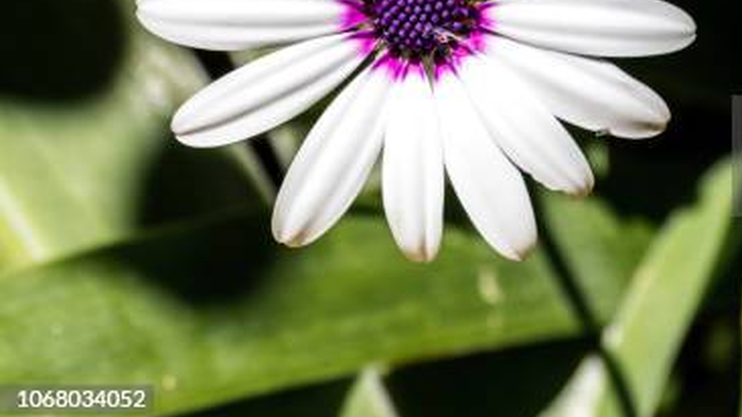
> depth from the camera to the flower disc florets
9.1 inches.
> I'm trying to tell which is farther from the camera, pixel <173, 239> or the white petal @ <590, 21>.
Pixel <173, 239>.
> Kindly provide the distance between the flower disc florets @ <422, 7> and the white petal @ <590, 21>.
1.0 inches.
